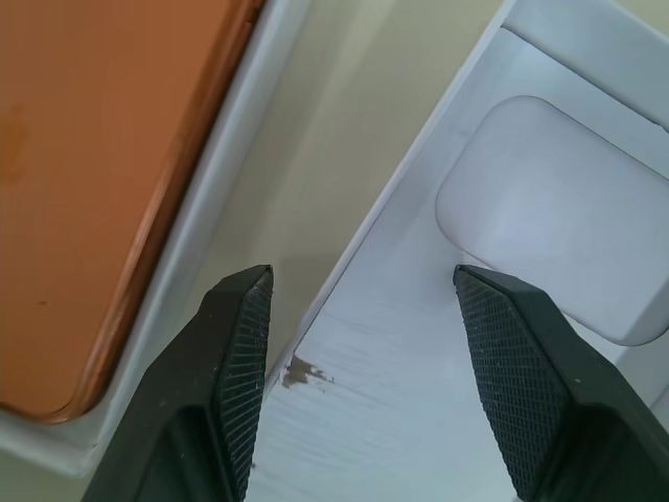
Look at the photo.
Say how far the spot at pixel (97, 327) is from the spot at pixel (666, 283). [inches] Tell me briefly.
Just about 5.6 inches.

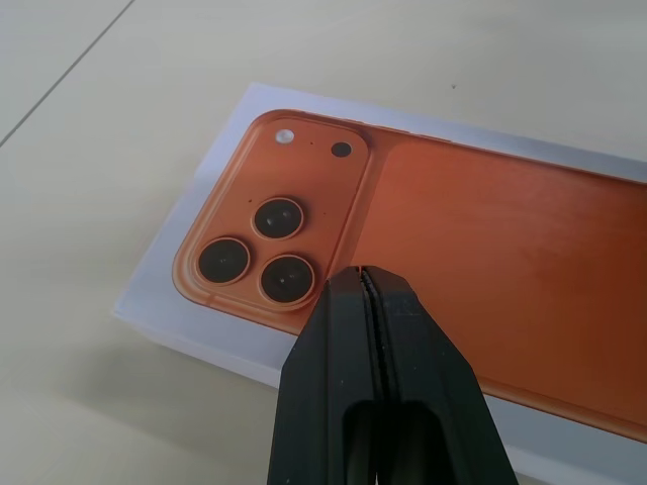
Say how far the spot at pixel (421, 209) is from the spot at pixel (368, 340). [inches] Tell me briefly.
Just about 2.5 inches.

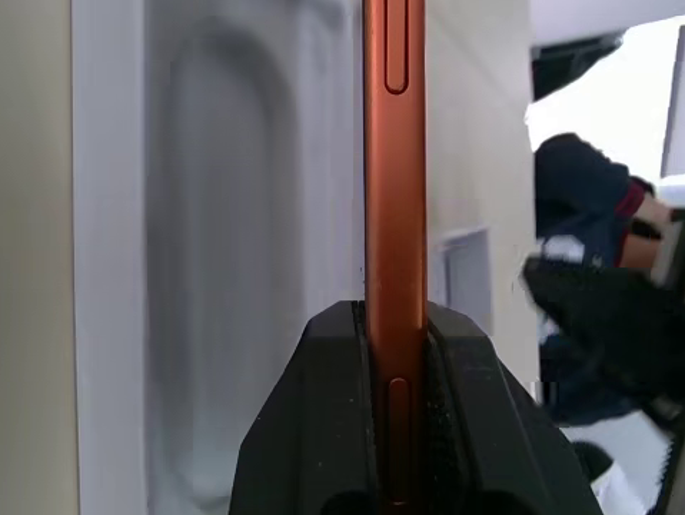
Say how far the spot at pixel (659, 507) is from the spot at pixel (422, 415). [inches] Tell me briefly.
Just about 6.3 inches.

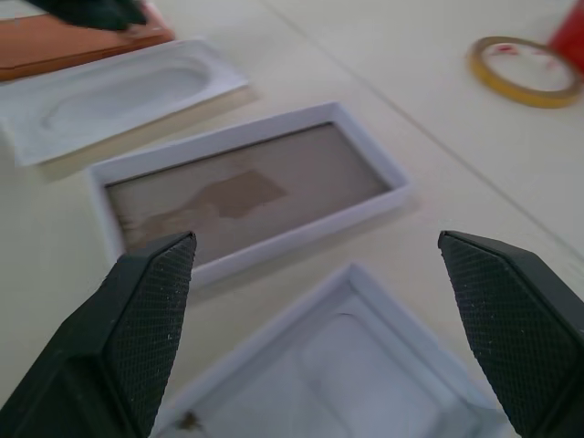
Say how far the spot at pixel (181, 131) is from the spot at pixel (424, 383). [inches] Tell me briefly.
Just about 9.4 inches.

